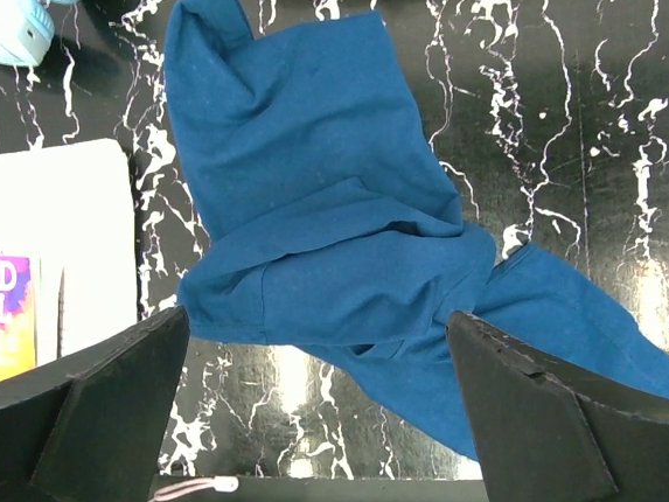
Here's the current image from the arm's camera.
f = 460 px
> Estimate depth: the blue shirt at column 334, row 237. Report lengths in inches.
12.6 inches.
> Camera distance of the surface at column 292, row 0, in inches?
15.5 inches.
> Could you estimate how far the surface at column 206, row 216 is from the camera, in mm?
389 millimeters.
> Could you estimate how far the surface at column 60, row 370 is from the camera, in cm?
8.8 centimeters.
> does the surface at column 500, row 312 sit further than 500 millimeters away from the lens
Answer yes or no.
No.
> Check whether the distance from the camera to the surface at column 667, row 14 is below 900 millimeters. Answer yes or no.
Yes.
